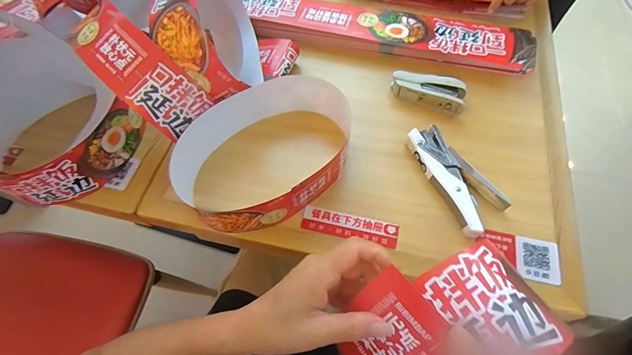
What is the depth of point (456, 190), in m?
0.450
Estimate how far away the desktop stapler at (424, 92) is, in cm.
52.9
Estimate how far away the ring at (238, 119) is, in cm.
46.3
